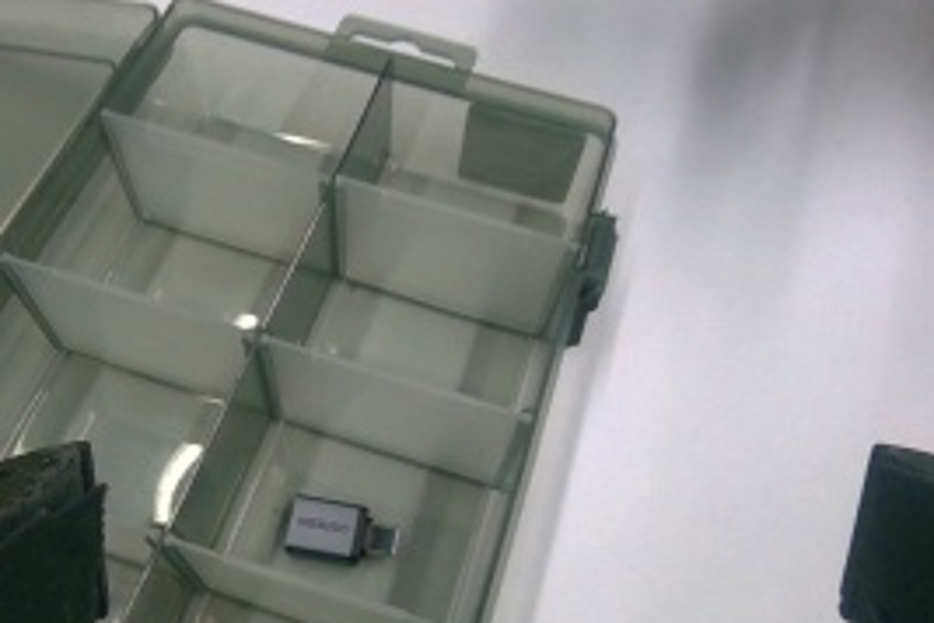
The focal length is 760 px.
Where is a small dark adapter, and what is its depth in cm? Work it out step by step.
Location: (330, 526)
Edges: (289, 522), (396, 540)
Span in the image = sqrt((396 - 289)^2 + (540 - 522)^2) = 109 px
Actual span: about 2.7 cm
Depth = focal length * actual span / span in the image = 760 * 2.7 / 109 = 18.8 cm
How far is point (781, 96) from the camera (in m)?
0.27
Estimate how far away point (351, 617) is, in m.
0.16
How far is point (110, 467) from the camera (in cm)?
19.7
